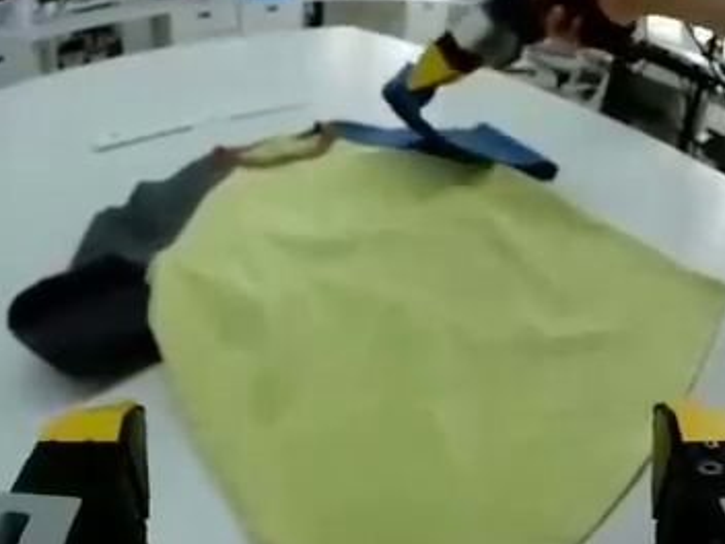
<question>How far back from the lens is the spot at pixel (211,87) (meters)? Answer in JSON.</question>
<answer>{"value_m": 0.61}</answer>
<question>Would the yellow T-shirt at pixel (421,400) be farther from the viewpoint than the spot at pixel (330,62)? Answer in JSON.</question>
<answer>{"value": false}</answer>
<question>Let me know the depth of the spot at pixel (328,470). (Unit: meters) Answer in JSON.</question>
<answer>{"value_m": 0.18}</answer>
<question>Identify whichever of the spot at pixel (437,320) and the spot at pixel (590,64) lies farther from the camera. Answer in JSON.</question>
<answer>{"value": "spot at pixel (590,64)"}</answer>
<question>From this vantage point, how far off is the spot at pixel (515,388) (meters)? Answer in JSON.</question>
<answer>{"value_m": 0.21}</answer>
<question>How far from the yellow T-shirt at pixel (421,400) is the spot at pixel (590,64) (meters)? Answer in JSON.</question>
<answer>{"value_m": 2.72}</answer>
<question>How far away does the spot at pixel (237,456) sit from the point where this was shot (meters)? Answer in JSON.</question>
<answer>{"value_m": 0.18}</answer>
